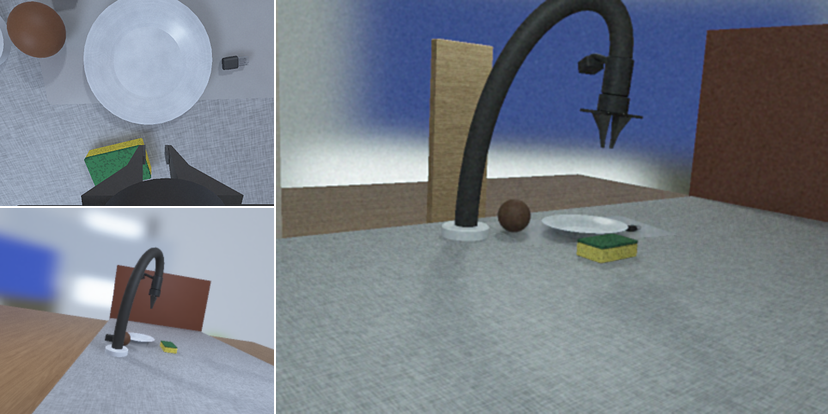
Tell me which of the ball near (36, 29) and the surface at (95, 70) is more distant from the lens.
surface at (95, 70)
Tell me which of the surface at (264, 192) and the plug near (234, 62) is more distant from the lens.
surface at (264, 192)
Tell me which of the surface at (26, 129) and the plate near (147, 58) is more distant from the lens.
surface at (26, 129)
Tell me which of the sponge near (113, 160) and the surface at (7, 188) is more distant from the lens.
surface at (7, 188)
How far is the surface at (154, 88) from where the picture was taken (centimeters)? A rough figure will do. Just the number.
33
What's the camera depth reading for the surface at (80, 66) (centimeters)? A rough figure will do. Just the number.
33
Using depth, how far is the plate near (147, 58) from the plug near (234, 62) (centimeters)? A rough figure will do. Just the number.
12
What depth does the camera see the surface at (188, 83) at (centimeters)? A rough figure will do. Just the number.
31
